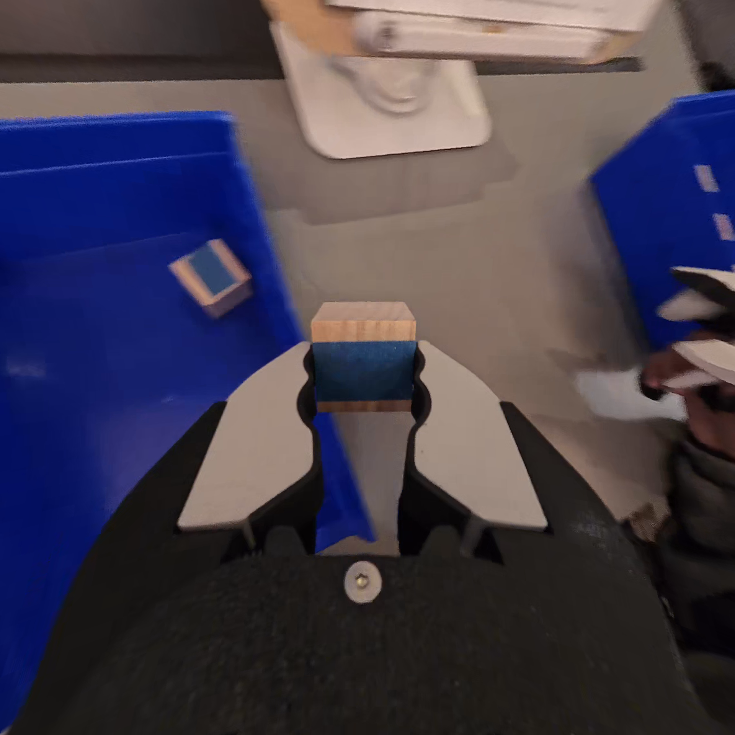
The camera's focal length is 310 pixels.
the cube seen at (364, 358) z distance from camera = 11.7 cm
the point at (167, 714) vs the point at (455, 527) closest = The point at (167, 714)
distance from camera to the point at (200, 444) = 7.8 cm
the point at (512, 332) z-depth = 35.7 cm
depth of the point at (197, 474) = 7.1 cm
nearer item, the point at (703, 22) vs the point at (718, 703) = The point at (718, 703)
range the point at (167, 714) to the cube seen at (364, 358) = 9.5 cm
